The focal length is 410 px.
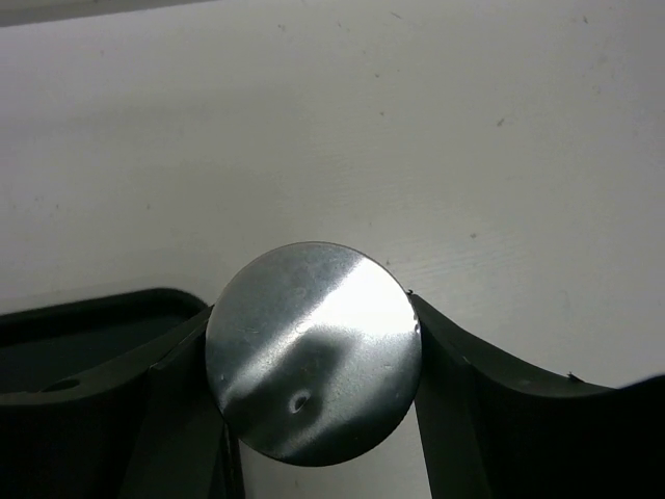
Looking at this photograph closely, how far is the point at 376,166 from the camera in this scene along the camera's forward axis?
0.933ft

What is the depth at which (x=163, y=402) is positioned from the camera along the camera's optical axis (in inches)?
3.41

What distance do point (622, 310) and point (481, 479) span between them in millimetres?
254

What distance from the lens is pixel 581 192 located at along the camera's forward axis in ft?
0.93

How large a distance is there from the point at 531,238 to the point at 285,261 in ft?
0.73

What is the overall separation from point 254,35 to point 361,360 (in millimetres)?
290

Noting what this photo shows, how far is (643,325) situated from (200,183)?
1.011ft

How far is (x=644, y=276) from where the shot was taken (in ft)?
0.89

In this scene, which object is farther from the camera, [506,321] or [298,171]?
[298,171]

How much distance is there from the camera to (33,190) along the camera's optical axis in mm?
272

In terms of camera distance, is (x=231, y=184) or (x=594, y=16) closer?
(x=231, y=184)

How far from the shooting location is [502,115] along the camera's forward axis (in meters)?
0.30

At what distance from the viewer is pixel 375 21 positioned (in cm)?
31.5

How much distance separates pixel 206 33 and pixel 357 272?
28.3cm

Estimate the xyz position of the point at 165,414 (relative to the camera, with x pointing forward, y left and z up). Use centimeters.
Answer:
(8.8, 3.6, -3.5)

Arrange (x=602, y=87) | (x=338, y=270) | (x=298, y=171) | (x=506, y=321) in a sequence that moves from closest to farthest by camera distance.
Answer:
(x=338, y=270)
(x=506, y=321)
(x=298, y=171)
(x=602, y=87)

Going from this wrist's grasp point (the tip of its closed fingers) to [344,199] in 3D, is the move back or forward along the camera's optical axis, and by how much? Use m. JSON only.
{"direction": "forward", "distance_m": 0.128}

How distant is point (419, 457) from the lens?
0.24 meters

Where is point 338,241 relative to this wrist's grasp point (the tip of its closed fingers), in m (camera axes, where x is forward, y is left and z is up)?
(0.121, -0.008, 0.027)

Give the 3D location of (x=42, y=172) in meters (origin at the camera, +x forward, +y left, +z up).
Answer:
(0.276, 0.200, 0.055)

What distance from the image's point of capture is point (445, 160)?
0.942 ft

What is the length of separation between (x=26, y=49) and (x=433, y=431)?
1.229 feet

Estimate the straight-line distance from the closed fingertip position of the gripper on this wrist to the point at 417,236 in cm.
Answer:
14.1

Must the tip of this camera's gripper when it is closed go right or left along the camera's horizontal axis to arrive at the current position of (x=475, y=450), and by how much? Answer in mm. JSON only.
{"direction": "right", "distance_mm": 30}

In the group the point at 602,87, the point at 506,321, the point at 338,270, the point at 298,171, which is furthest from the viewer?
the point at 602,87

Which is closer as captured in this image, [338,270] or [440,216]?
[338,270]

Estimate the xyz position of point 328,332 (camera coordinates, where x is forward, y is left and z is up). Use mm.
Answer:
(102, 1, -20)
